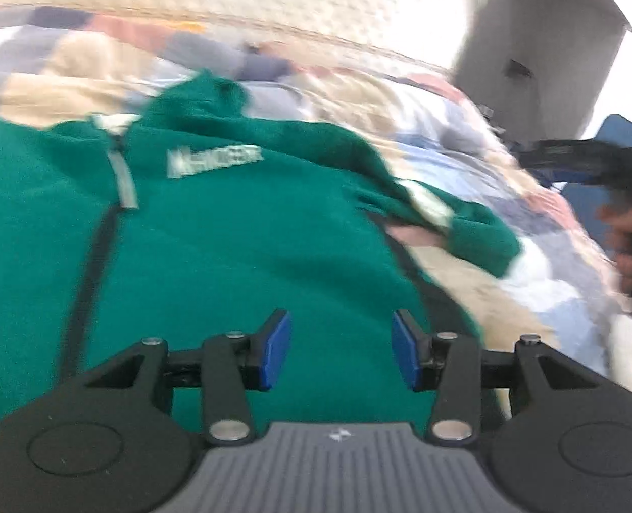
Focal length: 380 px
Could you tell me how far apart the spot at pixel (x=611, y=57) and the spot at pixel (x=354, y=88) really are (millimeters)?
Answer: 1194 mm.
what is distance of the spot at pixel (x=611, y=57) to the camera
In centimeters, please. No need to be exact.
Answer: 102 cm.
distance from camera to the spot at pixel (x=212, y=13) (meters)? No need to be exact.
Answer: 0.90 m.
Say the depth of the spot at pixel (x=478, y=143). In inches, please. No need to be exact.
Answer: 37 in.
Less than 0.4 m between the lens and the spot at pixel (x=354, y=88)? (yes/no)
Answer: No.
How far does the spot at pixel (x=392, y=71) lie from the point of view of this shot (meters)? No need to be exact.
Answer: 1.21 m.
